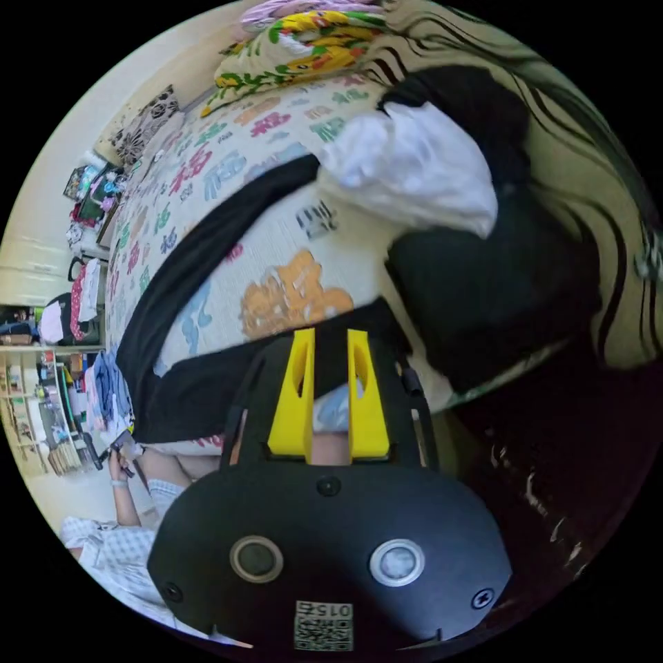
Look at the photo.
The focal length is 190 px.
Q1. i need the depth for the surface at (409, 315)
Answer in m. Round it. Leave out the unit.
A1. 0.19

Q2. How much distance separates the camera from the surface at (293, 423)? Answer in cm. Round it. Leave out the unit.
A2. 7

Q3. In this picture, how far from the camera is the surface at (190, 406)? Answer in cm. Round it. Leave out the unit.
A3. 28

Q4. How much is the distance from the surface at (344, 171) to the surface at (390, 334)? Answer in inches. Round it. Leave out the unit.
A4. 7

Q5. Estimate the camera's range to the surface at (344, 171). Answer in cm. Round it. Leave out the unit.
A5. 15

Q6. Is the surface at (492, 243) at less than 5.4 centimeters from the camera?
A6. No.

